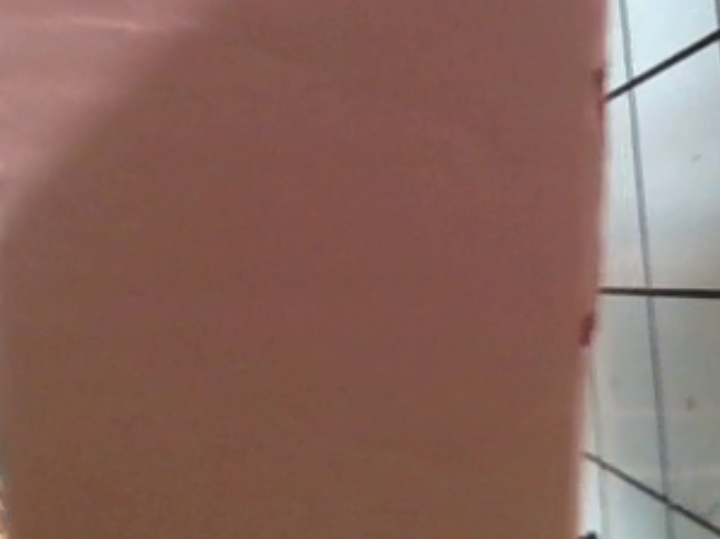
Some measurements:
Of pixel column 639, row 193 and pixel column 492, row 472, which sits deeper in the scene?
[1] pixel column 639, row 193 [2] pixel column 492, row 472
1
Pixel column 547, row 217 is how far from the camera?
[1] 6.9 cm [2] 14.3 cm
1
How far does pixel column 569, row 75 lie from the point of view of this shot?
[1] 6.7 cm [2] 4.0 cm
1
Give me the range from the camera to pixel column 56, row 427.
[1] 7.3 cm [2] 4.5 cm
1
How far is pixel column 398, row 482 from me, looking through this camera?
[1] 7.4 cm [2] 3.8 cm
1
